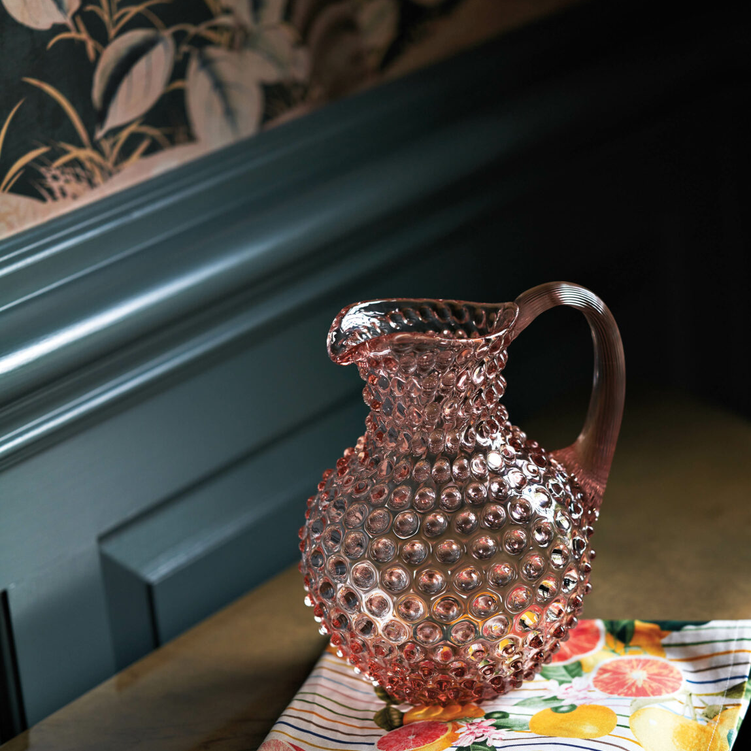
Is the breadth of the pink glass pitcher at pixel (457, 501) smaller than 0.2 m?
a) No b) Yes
b
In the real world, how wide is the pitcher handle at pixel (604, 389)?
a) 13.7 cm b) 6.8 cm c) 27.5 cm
b
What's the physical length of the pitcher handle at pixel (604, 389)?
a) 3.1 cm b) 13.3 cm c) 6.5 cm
b
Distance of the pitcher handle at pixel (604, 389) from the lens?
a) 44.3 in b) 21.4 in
a
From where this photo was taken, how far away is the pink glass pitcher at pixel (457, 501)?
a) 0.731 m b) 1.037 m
b
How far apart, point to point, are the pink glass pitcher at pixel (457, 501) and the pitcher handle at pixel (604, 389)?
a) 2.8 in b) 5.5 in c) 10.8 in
b
